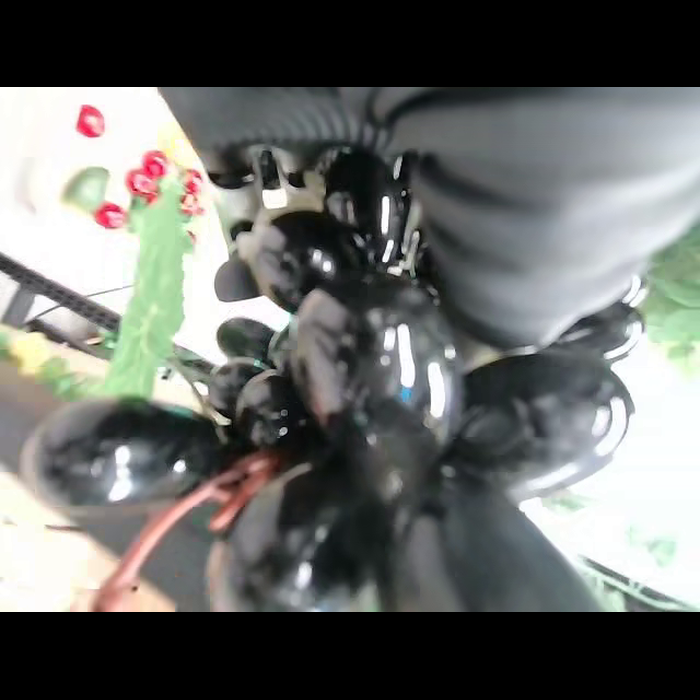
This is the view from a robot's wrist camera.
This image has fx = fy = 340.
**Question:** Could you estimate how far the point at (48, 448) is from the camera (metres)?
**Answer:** 0.065 m.

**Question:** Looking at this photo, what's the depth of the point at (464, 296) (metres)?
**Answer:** 0.066 m.

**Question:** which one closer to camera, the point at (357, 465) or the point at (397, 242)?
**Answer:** The point at (357, 465).

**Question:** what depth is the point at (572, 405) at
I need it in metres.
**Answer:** 0.064 m.

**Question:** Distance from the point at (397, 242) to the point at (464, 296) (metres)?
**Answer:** 0.027 m.

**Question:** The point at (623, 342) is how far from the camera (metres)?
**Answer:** 0.094 m.

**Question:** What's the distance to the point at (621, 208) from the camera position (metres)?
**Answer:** 0.045 m.

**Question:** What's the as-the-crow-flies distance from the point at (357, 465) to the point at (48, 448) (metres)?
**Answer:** 0.059 m.

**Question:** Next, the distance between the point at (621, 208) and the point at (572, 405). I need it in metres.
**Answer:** 0.035 m.

